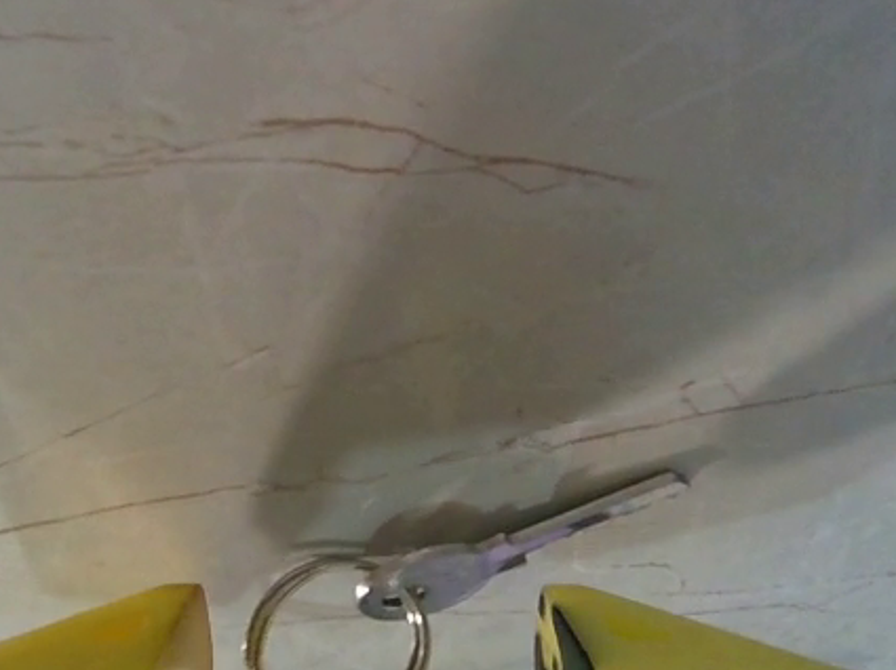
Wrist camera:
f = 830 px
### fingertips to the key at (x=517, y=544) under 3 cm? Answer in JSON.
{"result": true}

